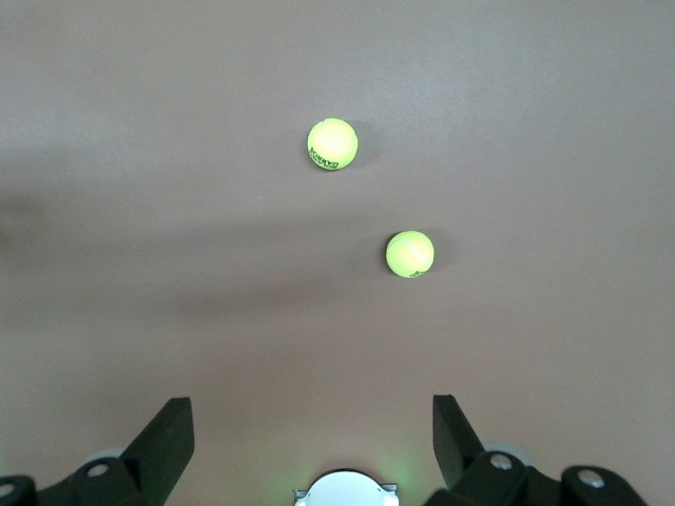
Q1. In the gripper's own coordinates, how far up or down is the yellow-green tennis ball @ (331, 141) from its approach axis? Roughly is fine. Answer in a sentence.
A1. Go 16 cm up.

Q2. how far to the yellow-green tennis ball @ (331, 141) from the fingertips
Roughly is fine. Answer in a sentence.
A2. Distance is 42 cm.

